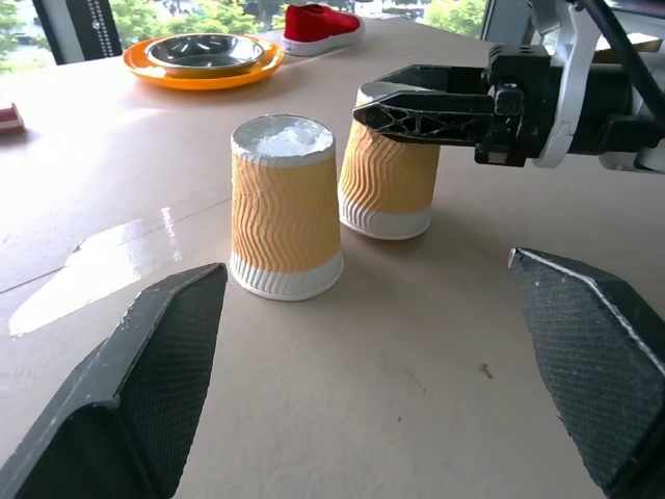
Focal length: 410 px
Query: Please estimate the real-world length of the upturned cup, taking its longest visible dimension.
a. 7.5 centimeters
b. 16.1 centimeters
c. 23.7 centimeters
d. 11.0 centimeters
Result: d
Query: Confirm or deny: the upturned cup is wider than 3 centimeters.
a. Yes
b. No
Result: a
